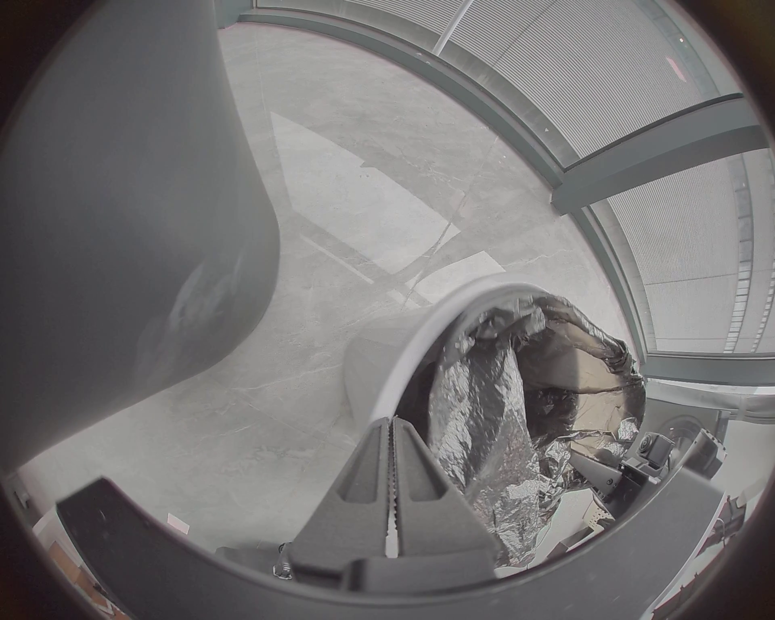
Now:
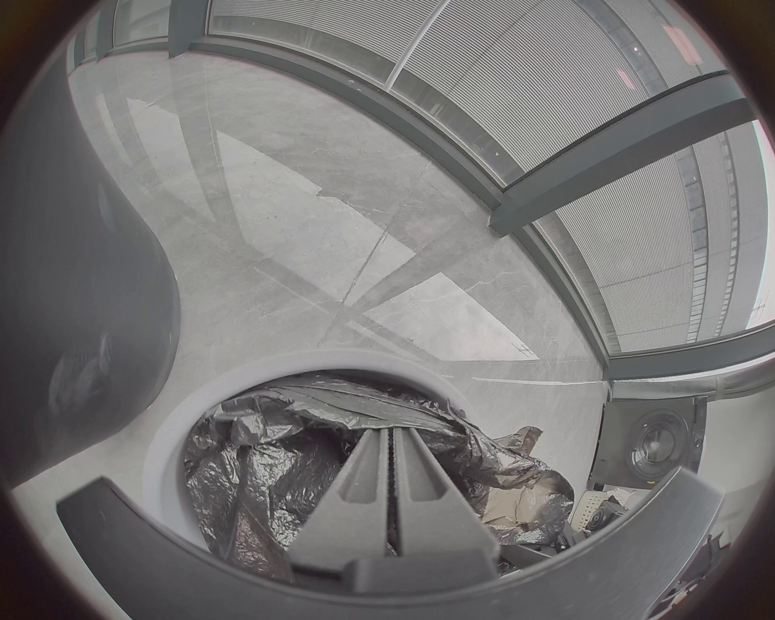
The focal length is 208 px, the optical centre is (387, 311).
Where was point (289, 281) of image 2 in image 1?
[383, 235]
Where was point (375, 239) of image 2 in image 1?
[456, 205]
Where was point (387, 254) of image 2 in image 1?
[466, 219]
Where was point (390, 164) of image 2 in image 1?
[464, 136]
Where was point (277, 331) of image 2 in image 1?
[372, 278]
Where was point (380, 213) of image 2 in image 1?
[459, 181]
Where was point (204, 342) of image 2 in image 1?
[303, 284]
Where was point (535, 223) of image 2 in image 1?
[592, 206]
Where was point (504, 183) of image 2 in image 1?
[564, 163]
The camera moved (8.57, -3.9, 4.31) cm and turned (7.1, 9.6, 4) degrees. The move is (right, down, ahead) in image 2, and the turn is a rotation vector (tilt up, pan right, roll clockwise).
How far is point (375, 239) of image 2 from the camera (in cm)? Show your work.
Same point in image 1: (456, 205)
Lens distortion: too large to triangulate
Estimated depth ~ 40.7 cm
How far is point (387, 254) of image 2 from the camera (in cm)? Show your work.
Same point in image 1: (466, 219)
Lens distortion: too large to triangulate
Estimated depth ~ 41.3 cm
